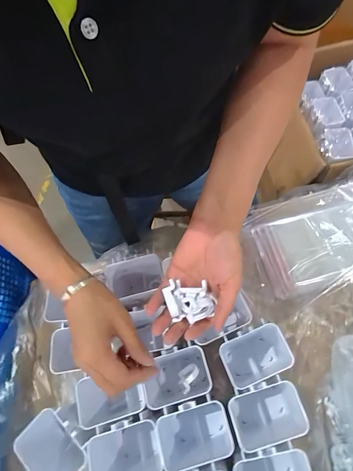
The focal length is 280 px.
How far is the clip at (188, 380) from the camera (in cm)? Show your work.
Edges: (197, 365), (182, 392)
True size ≈ 4.3 cm
Size in the image = sqrt((197 - 182)^2 + (392 - 365)^2) = 31 px
Distance = focal length * true size / size in the image = 280 * 4.3 / 31 = 38.8 cm
